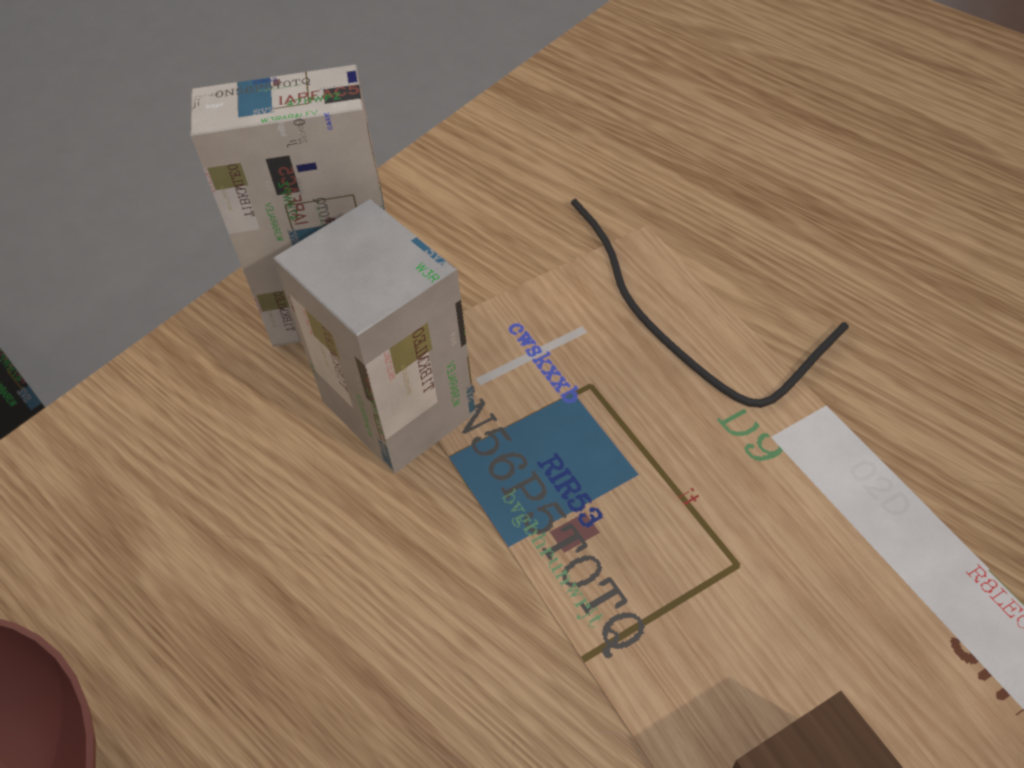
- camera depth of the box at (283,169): 51.0 cm
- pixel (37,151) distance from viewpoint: 223.9 cm
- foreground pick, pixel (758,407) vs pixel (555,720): pixel (555,720)
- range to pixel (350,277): 47.6 cm
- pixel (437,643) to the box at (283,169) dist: 26.4 cm
